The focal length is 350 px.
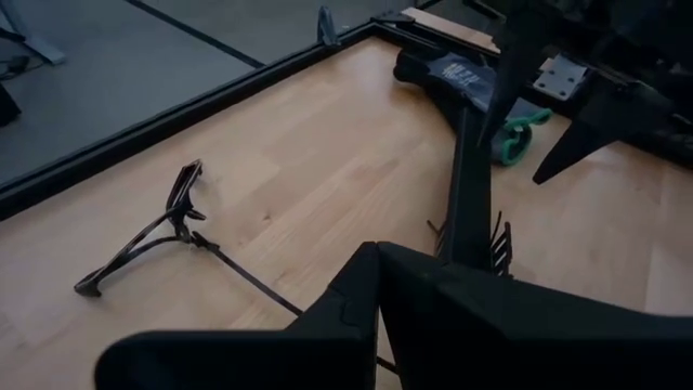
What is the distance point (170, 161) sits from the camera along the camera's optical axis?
36.0 cm

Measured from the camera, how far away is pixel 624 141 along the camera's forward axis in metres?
0.47

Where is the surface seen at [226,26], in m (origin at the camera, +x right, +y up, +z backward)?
(-0.840, 1.179, -2.395)

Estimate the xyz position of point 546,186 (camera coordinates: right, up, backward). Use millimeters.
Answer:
(224, 13, -395)

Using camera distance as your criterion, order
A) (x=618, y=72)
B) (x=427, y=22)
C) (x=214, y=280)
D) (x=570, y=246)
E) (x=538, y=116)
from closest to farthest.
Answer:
(x=618, y=72) < (x=214, y=280) < (x=570, y=246) < (x=538, y=116) < (x=427, y=22)

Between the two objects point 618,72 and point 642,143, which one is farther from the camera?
point 642,143

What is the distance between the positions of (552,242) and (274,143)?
0.31 metres

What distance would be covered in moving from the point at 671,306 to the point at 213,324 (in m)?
0.39

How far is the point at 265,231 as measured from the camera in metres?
0.32

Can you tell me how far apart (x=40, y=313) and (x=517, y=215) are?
0.41m

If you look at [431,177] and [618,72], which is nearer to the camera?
[618,72]

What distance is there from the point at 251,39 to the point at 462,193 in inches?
93.55

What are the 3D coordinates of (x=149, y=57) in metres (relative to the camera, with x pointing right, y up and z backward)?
(-1.166, 0.821, -2.036)

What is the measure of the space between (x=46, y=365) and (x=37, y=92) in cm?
210.0

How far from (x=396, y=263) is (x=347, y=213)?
26.1 cm

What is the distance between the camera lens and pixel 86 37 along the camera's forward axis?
6.937 ft

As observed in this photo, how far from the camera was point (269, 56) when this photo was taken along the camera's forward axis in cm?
218.0

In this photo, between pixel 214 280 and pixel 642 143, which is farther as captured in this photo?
pixel 642 143

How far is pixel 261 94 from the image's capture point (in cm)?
45.9

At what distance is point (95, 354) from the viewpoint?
0.23m

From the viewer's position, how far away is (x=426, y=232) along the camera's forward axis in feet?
1.09

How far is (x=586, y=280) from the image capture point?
0.32 m

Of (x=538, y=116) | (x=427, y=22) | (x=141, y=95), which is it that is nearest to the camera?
(x=538, y=116)
